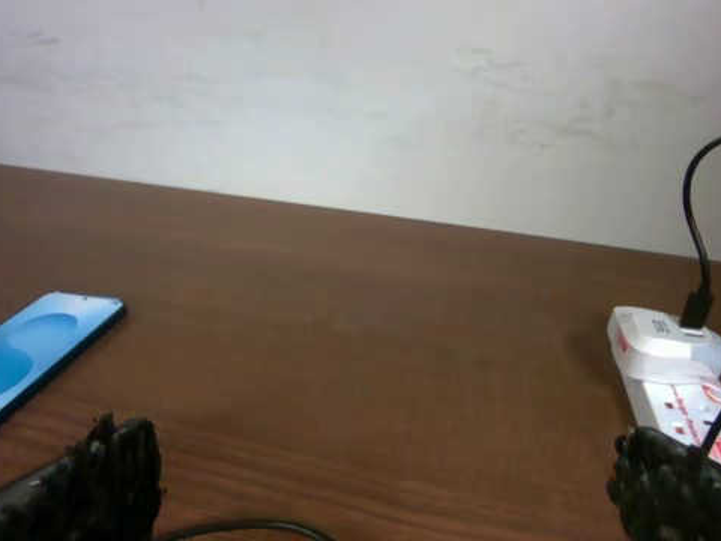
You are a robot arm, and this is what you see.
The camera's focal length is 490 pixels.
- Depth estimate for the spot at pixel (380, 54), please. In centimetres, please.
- Around 54.8 cm.
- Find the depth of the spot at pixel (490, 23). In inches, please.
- Around 19.9 in.
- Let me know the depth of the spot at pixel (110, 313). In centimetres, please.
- Around 40.9 cm.
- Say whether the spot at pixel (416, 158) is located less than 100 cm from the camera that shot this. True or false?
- True.
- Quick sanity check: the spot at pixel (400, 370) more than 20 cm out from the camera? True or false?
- True.
